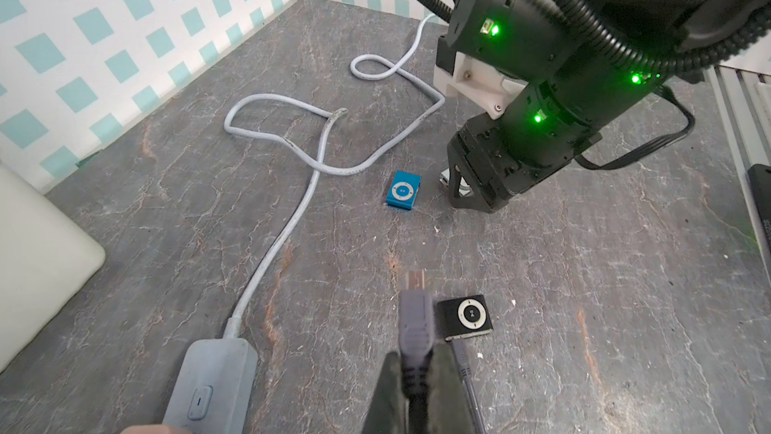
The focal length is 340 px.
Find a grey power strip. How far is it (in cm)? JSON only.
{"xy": [206, 410], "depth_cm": 22.0}
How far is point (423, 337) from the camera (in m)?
0.09
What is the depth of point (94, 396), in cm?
24.8
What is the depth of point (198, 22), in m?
0.52
